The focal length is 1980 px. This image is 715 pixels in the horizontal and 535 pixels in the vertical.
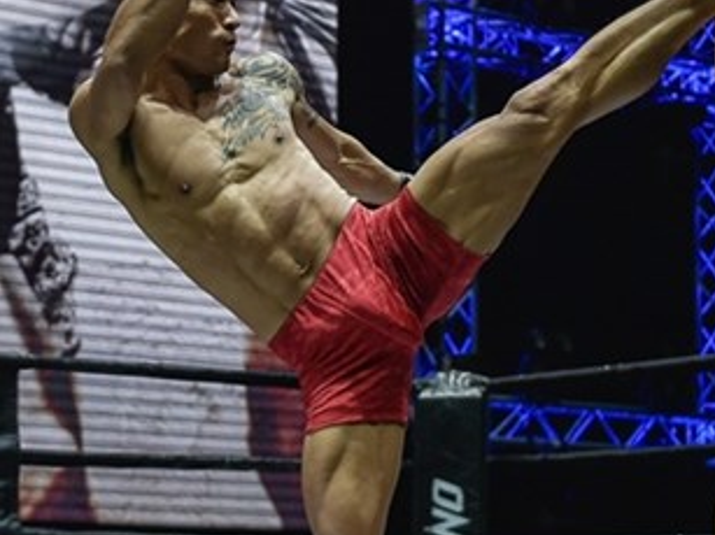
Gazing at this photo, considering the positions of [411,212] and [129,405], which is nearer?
[411,212]

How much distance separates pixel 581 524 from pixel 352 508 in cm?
556

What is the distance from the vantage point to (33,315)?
6.21 meters

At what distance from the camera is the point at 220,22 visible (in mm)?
3589

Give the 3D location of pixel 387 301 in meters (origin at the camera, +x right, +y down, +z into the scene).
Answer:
(0.05, 0.06, 3.43)

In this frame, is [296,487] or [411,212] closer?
[411,212]

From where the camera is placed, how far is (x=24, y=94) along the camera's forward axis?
20.7 ft

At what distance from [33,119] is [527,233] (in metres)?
3.00

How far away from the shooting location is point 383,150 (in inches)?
320

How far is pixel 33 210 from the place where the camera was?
626cm

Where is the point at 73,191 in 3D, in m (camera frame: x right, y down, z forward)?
(-0.89, -0.24, 6.33)

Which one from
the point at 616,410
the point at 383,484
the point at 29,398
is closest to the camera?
the point at 383,484

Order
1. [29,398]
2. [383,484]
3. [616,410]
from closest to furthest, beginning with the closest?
1. [383,484]
2. [29,398]
3. [616,410]

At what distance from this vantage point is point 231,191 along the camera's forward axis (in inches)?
138

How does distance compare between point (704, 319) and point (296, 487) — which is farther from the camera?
point (704, 319)

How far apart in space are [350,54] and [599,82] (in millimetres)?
4861

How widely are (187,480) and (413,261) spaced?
323 cm

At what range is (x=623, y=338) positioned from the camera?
8.92m

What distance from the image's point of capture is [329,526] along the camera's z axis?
10.9 feet

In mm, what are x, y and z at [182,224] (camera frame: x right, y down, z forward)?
(-309, -77, 3551)

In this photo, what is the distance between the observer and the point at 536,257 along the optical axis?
28.5 ft

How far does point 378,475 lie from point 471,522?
1.58 metres

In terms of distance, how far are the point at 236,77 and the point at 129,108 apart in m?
0.38
